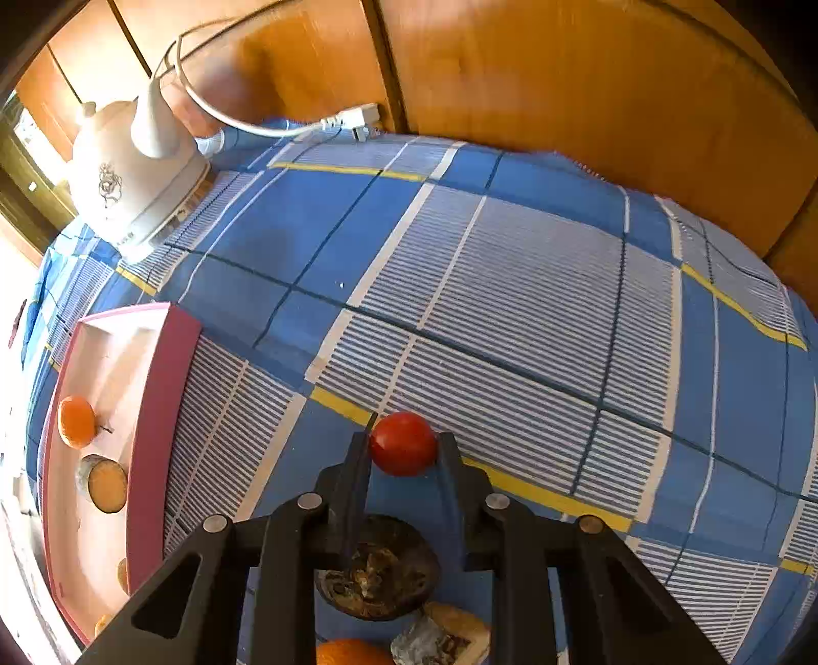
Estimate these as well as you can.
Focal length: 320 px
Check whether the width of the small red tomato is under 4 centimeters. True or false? True.
